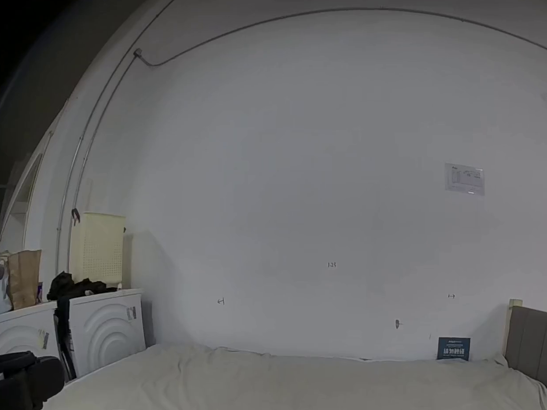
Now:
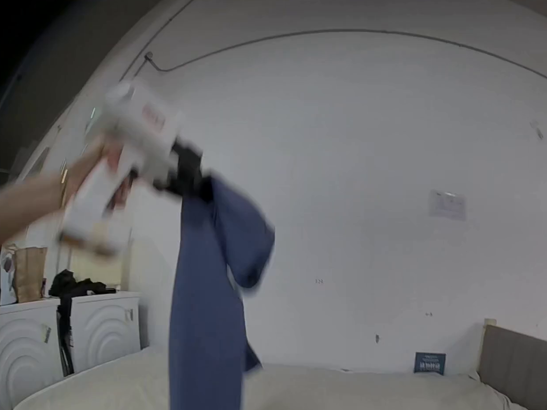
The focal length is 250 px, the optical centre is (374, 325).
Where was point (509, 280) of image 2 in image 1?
[533, 258]
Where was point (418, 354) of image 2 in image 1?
[441, 339]
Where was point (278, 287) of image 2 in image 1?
[287, 274]
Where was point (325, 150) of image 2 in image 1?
[331, 127]
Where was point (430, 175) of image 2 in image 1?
[444, 150]
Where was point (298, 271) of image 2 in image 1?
[308, 255]
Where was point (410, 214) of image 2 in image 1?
[426, 190]
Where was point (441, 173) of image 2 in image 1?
[456, 148]
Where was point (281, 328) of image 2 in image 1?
[292, 318]
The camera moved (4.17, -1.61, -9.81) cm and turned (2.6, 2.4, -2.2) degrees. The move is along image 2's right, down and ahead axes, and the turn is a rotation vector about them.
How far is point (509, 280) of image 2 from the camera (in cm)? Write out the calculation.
Same point in image 1: (533, 258)
Lens distortion: too large to triangulate
Depth ≈ 134.3 cm
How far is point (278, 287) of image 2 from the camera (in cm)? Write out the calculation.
Same point in image 1: (287, 274)
Lens distortion: small
Without the rotation = (287, 274) rotated by (-2.6, -2.4, 2.2) degrees = (278, 282)
Parallax in y = 282 - 287 = -5 px, too small to triangulate
Depth ≈ 129.5 cm
